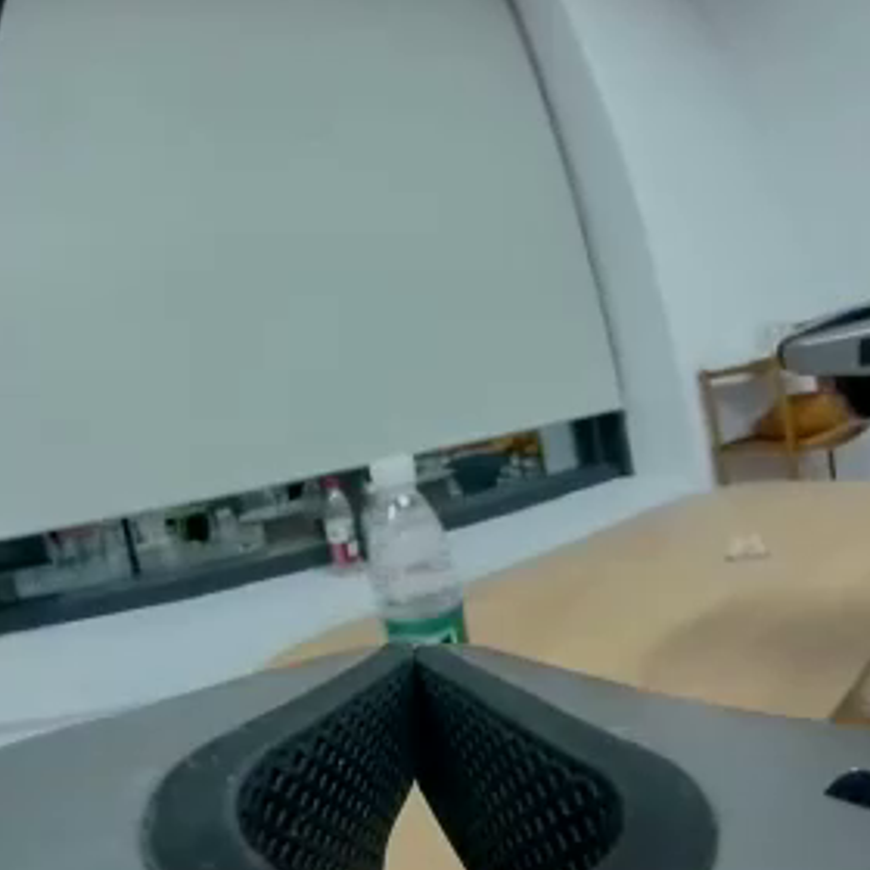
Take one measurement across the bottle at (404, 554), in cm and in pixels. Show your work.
Actual size: about 5.8 cm
Opposite edges: (368, 564), (449, 543)
Apparent size = sqrt((449 - 368)^2 + (564 - 543)^2) = 84 px
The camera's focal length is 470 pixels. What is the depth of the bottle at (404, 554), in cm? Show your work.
Depth = focal length * actual size / apparent size = 470 * 5.8 / 84 = 32.5 cm
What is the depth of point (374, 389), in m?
1.139
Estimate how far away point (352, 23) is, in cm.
121.1
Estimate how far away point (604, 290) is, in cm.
141.7
